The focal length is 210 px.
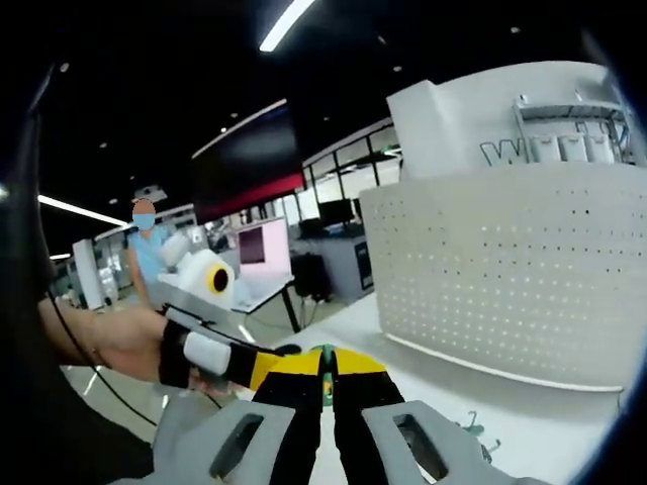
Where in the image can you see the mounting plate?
[526, 273]

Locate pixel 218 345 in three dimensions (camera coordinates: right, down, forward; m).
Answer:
(-0.071, 0.063, 0.119)

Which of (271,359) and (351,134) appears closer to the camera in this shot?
(271,359)

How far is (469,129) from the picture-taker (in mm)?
1895

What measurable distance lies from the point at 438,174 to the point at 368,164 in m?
1.92

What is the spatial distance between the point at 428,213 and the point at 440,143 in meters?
2.48

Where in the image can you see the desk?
[535,424]

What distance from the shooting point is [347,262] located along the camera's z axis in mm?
2557

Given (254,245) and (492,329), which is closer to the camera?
(492,329)

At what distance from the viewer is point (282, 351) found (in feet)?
1.67

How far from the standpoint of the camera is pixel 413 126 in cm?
229.0

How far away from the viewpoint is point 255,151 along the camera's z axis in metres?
0.68

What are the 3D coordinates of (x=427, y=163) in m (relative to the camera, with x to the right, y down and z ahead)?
(1.260, -1.102, 2.340)

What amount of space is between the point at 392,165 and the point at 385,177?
0.28m

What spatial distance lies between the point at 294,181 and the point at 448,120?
250.7 centimetres

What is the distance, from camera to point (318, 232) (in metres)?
3.07

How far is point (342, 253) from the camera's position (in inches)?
101.18

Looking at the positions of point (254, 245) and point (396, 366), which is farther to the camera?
point (254, 245)

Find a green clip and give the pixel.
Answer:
(472,424)

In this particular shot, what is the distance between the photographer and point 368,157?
12.768ft
